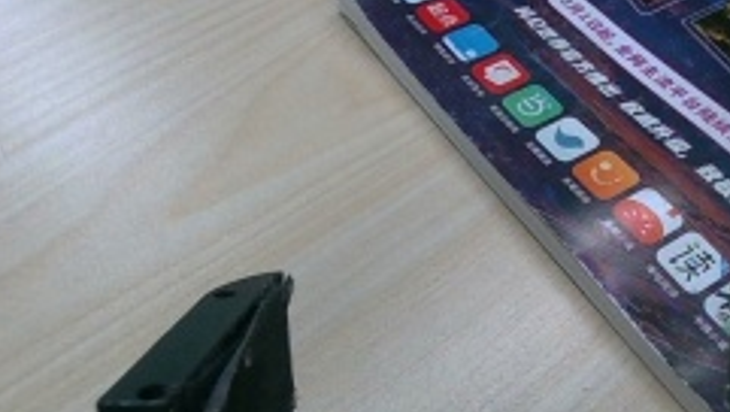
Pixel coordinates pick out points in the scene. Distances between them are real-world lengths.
Measured point to point, point x=149, y=307 and point x=434, y=225 are 69 mm apart.
In terms of distance to the camera, between point x=340, y=10 and point x=434, y=225 the larger belongs to point x=340, y=10.
Point x=392, y=183 sits 173 mm from the camera.
From point x=392, y=183 to point x=13, y=313 it is 94 mm.
Comparing how far point x=452, y=68 and point x=13, y=313 are from the camera, the nearer is point x=13, y=313.
